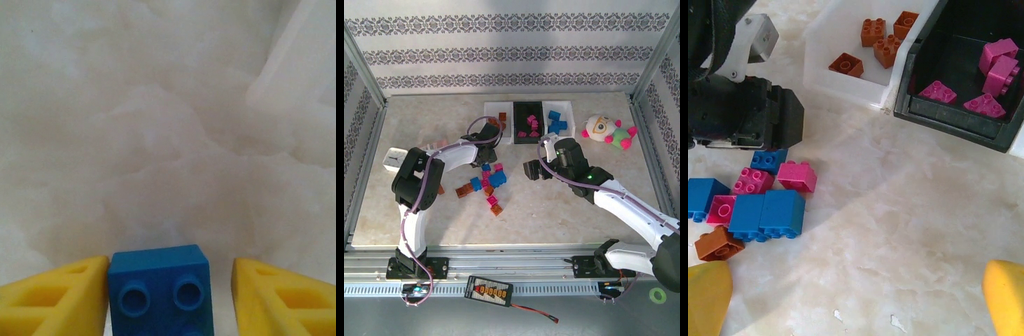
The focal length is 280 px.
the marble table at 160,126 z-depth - 10.3 cm
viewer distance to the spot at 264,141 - 10.6 cm
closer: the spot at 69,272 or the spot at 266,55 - The spot at 69,272
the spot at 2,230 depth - 9.8 cm
